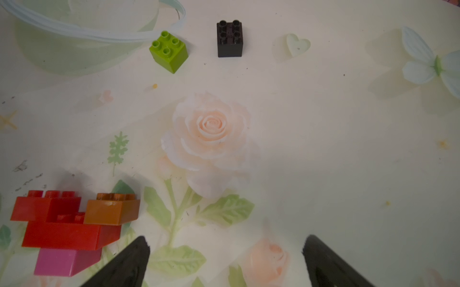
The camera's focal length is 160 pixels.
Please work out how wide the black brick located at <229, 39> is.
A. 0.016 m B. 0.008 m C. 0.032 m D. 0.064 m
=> C
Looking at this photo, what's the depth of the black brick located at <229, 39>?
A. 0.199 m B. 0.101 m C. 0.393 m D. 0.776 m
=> A
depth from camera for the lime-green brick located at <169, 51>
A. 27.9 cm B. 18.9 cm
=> B
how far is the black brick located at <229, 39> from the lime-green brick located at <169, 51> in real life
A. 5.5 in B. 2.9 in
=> B
